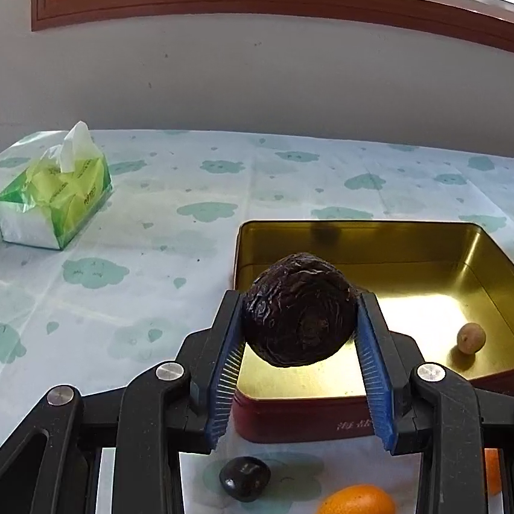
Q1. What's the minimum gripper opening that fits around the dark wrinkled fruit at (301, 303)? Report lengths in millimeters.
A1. 37

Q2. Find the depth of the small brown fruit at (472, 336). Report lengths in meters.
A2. 0.250

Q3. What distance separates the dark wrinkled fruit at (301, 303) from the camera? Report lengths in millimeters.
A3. 107

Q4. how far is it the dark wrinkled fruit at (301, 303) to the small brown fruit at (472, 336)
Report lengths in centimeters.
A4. 20.8

